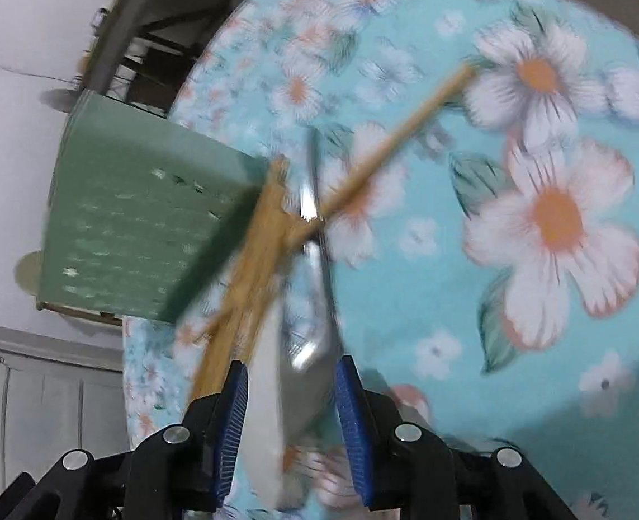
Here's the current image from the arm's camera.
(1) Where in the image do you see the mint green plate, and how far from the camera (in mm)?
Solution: Not visible.
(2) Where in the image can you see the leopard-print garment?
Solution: Not visible.
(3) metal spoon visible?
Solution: Yes.
